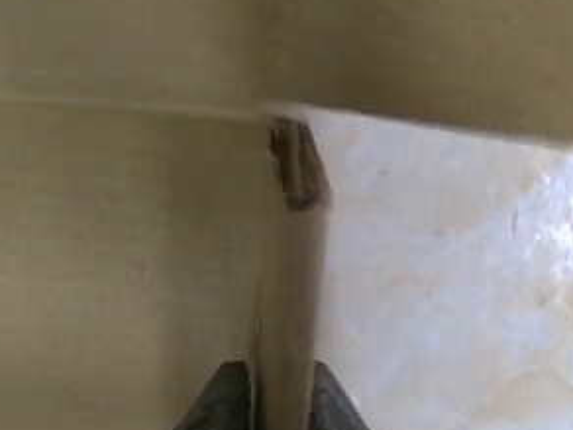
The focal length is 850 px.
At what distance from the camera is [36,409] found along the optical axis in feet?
0.501

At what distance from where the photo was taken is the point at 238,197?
13.9 cm

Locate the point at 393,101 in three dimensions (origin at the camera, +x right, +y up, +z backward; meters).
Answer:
(0.017, 0.018, -0.137)

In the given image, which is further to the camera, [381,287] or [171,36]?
[381,287]

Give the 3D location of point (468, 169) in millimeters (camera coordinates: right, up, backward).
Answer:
(31, 8, -147)

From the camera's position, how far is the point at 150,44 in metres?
0.134

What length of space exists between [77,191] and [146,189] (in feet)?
0.037

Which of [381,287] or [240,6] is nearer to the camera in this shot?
[240,6]

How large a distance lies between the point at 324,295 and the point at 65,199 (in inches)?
1.92

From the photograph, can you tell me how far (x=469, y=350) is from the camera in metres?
0.156

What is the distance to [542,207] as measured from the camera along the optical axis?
0.148 metres

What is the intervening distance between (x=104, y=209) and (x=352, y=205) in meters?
0.043

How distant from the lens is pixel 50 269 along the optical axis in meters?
0.143

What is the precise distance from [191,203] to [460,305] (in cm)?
5.3

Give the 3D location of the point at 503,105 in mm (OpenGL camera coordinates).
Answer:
(35, 17, -136)

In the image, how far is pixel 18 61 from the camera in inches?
5.37

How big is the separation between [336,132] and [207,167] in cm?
2.4

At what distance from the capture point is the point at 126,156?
138mm

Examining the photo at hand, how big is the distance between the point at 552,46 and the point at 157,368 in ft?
0.276

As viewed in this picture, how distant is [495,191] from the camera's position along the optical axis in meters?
0.148
